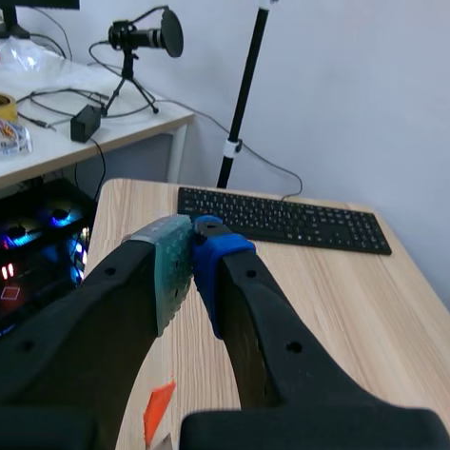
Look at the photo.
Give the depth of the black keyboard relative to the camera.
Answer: 70.4 cm.
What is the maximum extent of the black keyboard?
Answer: 40.5 cm.
